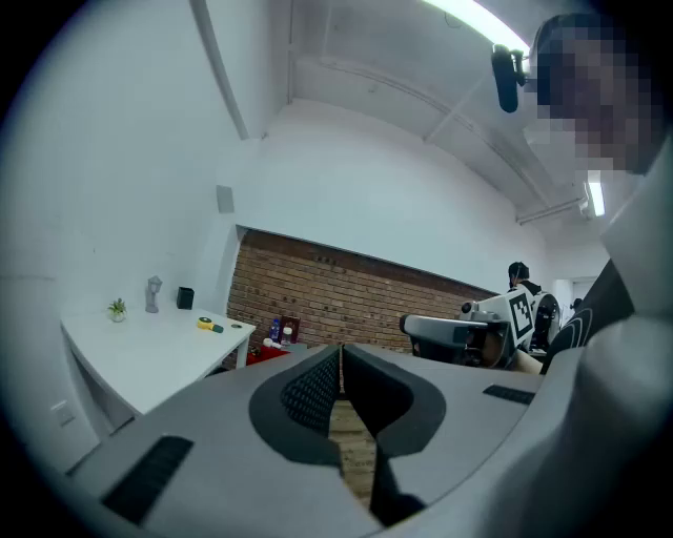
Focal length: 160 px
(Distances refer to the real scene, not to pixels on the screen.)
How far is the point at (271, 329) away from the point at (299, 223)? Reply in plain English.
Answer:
Straight line: 88 centimeters.
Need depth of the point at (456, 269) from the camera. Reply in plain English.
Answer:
Close to 144 centimeters.
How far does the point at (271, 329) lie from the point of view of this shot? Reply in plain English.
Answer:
Estimated at 118 centimeters.
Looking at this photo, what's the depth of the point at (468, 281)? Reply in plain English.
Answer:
About 146 centimeters.
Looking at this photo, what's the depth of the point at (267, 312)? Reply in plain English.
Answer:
It's about 127 centimeters away.
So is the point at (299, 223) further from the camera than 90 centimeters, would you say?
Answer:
Yes
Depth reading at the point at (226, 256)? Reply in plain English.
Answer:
About 112 centimeters from the camera.
